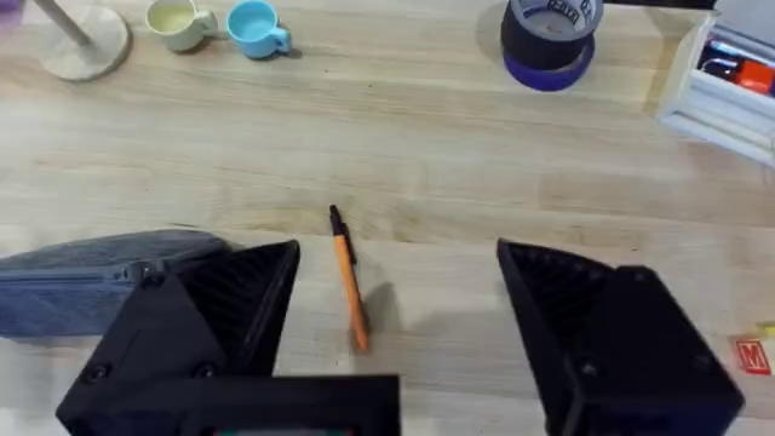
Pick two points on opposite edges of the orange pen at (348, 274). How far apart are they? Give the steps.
True span: about 14.3 cm
Endpoints: (336, 206), (363, 350)
Apparent span = sqrt((363 - 336)^2 + (350 - 206)^2) = 147 px
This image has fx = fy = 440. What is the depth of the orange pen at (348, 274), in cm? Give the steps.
Depth = focal length * true span / apparent span = 440 * 14.3 / 147 = 42.8 cm
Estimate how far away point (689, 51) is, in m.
0.474
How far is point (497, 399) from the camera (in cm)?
40.3
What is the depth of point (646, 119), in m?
0.487
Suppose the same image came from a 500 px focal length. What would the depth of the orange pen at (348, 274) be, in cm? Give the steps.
Depth = focal length * true span / apparent span = 500 * 14.3 / 147 = 48.6 cm
